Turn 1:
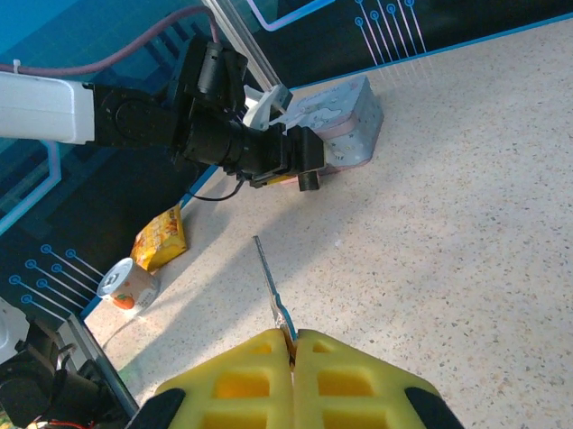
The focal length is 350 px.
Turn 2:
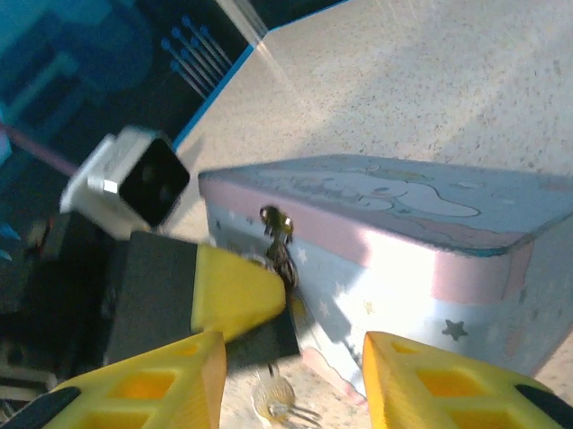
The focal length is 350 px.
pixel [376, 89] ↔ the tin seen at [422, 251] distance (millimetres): 355
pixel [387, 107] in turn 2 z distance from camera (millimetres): 376
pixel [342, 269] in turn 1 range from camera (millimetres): 391
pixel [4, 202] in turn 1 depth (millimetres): 632
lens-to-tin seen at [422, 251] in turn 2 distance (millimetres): 98
